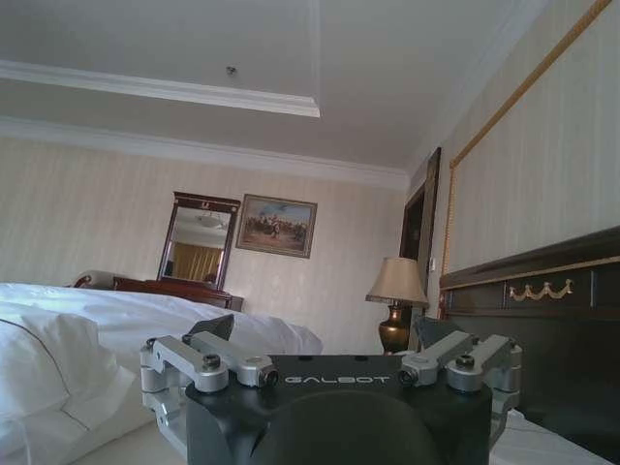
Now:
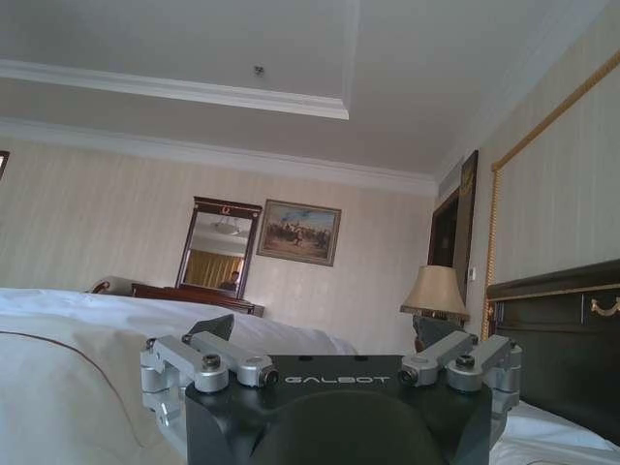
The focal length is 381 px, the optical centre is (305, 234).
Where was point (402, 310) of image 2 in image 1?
[367, 299]
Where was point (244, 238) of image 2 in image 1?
[225, 231]
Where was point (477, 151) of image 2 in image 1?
[439, 148]
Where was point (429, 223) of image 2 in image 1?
[401, 215]
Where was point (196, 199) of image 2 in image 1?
[176, 194]
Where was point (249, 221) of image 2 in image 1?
[228, 215]
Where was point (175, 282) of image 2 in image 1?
[157, 275]
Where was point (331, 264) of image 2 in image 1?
[308, 257]
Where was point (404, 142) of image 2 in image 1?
[375, 139]
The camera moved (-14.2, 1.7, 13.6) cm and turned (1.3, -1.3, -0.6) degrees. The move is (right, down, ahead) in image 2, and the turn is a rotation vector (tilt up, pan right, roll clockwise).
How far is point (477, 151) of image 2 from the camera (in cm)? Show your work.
Same point in image 1: (439, 148)
Lens distortion: small
Without the rotation = (439, 148) rotated by (-1.3, 1.3, 0.6) degrees = (449, 158)
Disparity in x = 449 - 477 = -28 px
Pixels from centre = 449 - 305 = 144 px
Depth = (focal length × move right - pixels from centre × move ahead) / disparity = (381 × (-14.2) - 144 × 13.6) / (-28) = (-5410.2 - 1958.4) / (-28) = -7368.6 / (-28) = 263.2 cm
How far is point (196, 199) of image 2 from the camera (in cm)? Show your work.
Same point in image 1: (176, 194)
Lens distortion: small
Without the rotation = (176, 194) rotated by (-1.3, 1.3, 0.6) degrees = (186, 202)
Disparity in x = 186 - 196 = -10 px
Pixels from centre = 186 - 305 = -119 px
Depth = (focal length × move right - pixels from centre × move ahead) / disparity = (381 × (-14.2) - (-119) × 13.6) / (-10) = (-5410.2 - (-1618.4)) / (-10) = -3791.8 / (-10) = 379.2 cm
